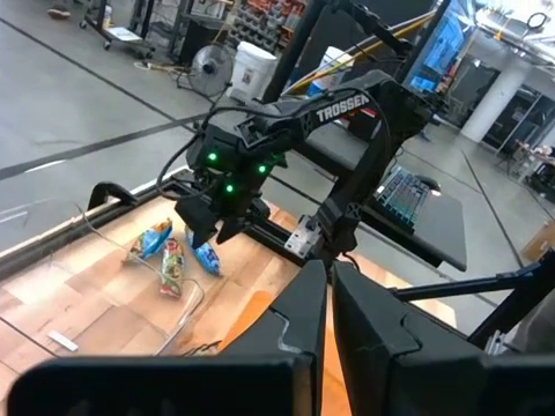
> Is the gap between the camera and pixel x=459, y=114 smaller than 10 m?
yes
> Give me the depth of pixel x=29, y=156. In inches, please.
84.2
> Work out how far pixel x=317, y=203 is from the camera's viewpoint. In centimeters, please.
300.8
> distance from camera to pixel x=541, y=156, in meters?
4.864
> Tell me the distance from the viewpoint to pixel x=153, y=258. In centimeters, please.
63.8
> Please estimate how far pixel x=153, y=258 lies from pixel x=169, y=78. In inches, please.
151.9
